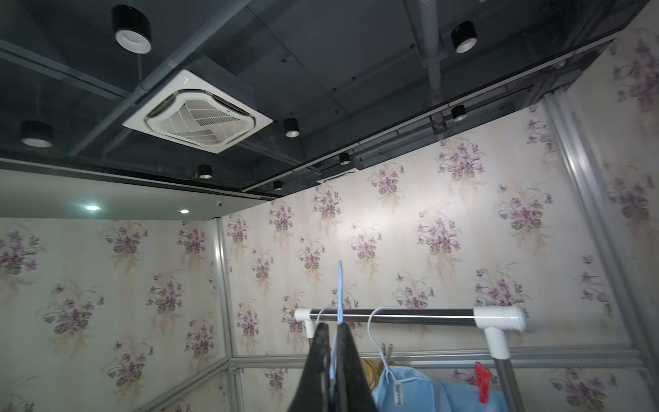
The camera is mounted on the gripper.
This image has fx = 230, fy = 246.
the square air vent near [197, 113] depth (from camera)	2.0 m
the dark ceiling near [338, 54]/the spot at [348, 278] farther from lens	The dark ceiling near [338, 54]
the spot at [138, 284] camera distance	0.8 m
